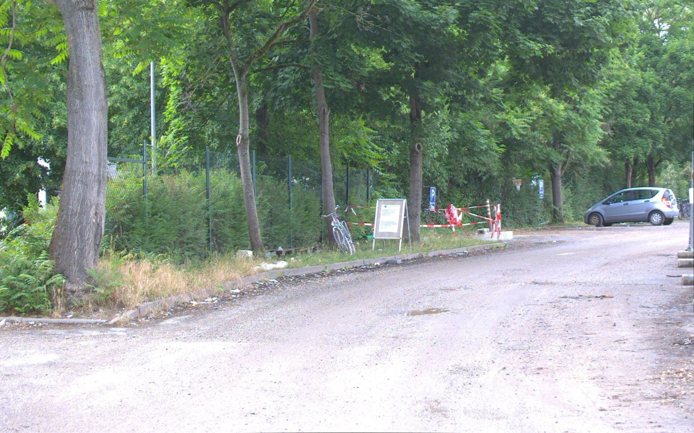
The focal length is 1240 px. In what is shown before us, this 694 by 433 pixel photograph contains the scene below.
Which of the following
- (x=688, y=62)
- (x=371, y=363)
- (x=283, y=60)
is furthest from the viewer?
(x=688, y=62)

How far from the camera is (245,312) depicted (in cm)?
1504

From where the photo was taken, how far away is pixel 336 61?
23.7m

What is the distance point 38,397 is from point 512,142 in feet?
124

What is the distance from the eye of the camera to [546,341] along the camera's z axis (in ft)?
40.1

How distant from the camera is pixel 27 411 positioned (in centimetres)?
867

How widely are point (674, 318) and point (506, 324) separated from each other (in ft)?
6.07

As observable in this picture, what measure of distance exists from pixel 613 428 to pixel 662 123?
56.1m

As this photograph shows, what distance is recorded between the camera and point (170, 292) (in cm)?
1524

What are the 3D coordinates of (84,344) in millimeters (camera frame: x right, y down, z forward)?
(-2618, 1320, 12449)

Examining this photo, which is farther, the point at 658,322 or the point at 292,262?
the point at 292,262

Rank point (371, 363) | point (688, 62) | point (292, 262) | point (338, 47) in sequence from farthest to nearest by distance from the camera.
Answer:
point (688, 62)
point (338, 47)
point (292, 262)
point (371, 363)

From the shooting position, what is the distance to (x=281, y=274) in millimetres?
19921

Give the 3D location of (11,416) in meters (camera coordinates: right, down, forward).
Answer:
(-2.29, 1.39, 8.51)

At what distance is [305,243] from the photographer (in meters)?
26.4

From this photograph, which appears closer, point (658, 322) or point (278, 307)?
point (658, 322)

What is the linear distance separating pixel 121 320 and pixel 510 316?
4.44m

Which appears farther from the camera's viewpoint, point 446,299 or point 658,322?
point 446,299

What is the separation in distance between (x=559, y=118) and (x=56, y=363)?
36.6 metres

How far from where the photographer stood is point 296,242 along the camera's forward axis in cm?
2520

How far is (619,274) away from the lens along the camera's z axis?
1992cm

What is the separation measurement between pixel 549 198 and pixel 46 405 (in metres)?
46.0

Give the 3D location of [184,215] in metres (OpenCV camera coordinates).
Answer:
(-2.41, 0.05, 18.67)
